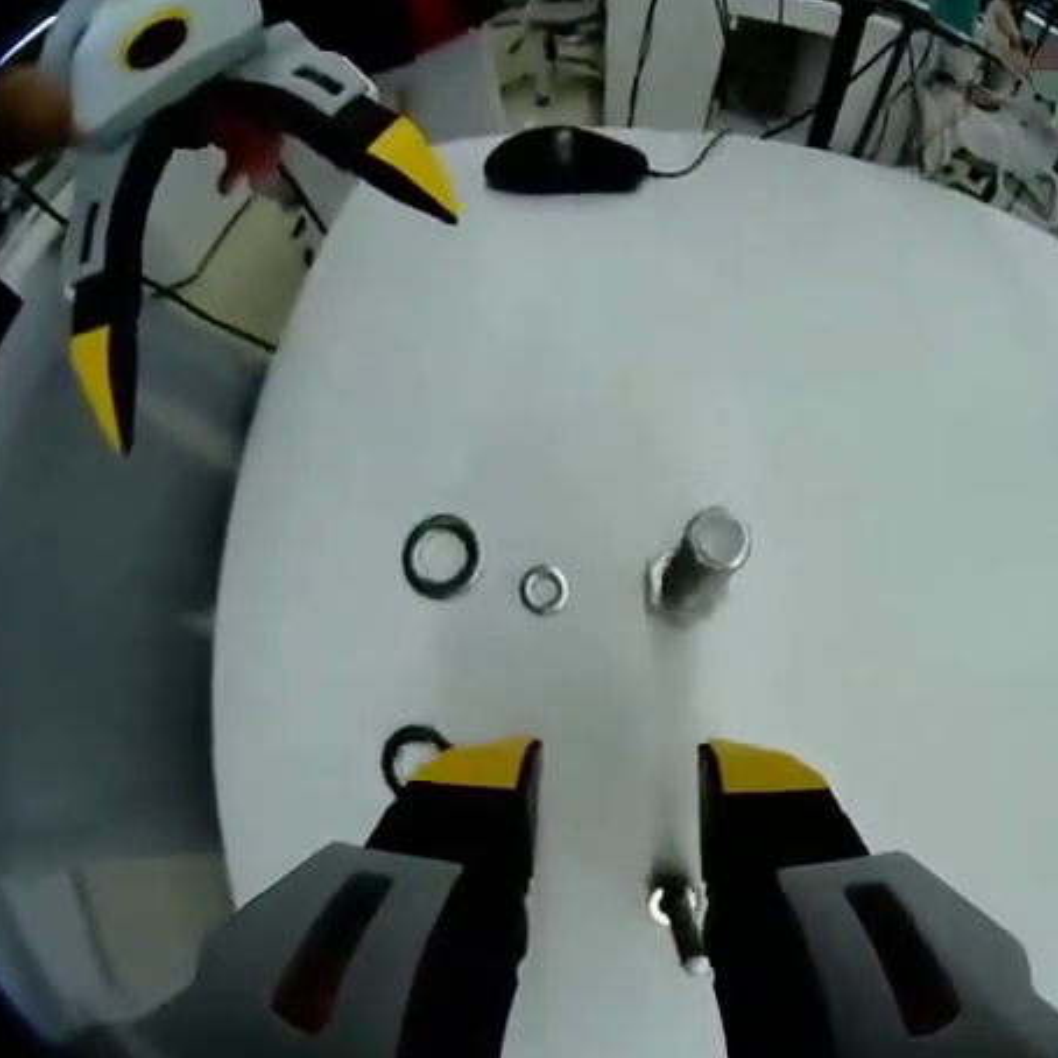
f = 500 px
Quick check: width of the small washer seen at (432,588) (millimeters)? about 34 millimeters
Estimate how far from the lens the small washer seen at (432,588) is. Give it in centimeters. about 19.1 centimeters
